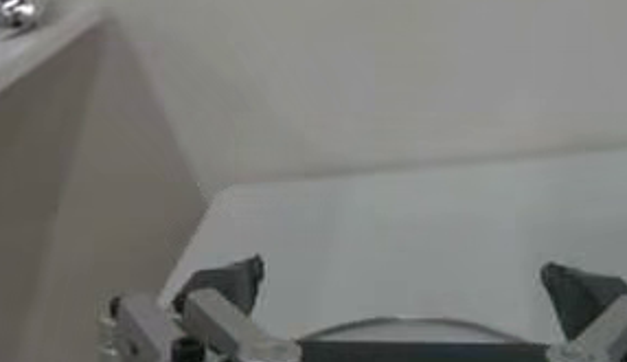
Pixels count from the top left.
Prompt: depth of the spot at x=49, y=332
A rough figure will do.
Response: 92 centimetres

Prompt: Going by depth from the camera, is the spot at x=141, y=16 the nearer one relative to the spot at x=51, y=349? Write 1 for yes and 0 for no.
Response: 1

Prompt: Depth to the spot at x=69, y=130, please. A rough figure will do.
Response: 77 centimetres

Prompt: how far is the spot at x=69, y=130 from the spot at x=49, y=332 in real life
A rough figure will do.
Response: 28 centimetres

